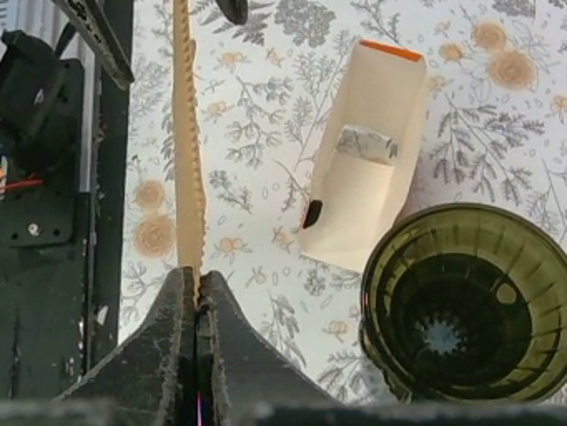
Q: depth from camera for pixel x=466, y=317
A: It's about 39.7cm away.
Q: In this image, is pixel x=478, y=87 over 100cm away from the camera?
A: no
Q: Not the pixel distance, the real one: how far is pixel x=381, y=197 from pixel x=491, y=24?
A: Looks like 20.7cm.
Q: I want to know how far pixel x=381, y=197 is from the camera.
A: 57.6cm.
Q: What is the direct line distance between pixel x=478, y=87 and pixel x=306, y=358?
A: ~29.1cm
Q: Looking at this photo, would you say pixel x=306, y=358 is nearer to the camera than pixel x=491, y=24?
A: yes
